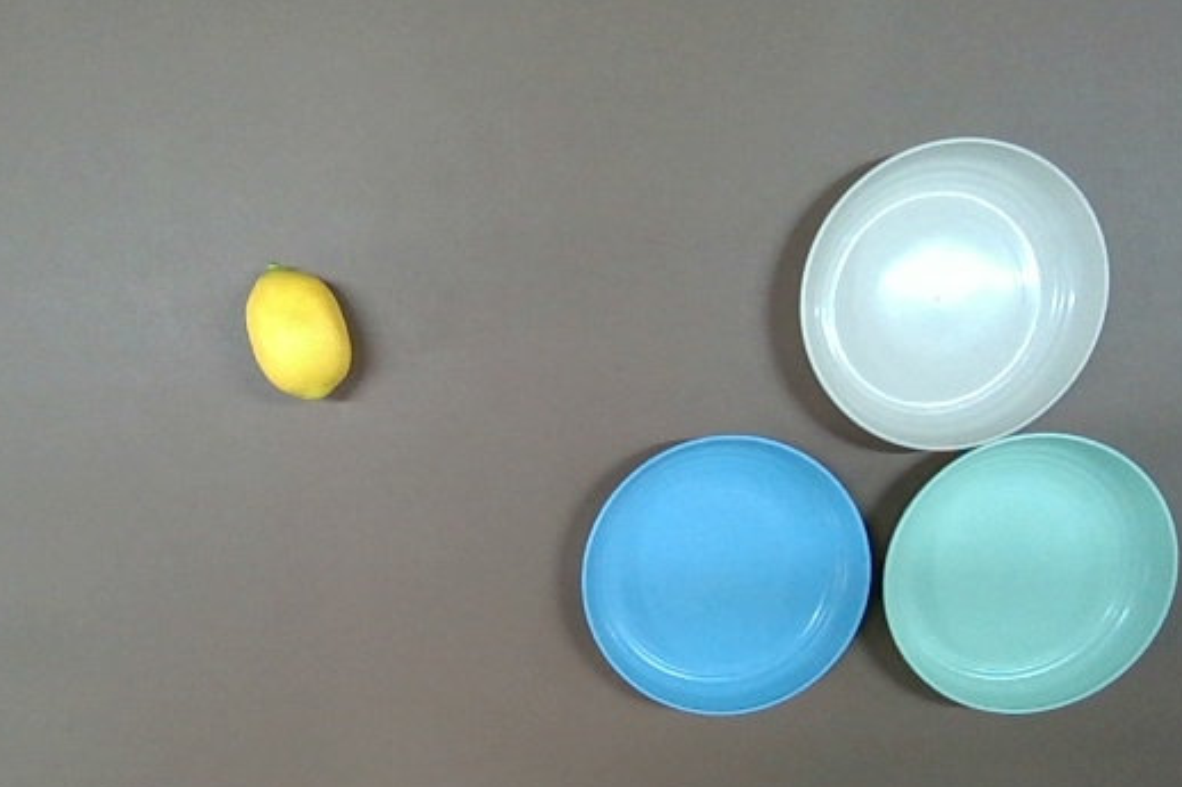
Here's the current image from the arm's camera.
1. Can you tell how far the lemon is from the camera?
The scene depth at the lemon is 21.7 inches.
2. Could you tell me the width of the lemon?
Measured across, the lemon comes to 2.4 inches.
